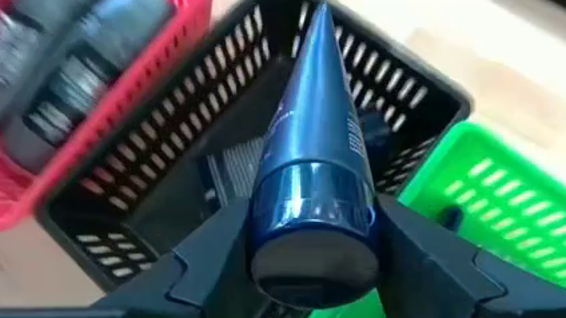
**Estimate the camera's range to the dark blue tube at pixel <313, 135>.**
101 mm.

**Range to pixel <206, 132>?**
234 mm.

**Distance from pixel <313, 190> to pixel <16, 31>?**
199 mm.

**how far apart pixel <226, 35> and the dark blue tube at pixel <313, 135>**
118 mm.

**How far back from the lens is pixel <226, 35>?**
202 mm.

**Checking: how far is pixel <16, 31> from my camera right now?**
212 mm.

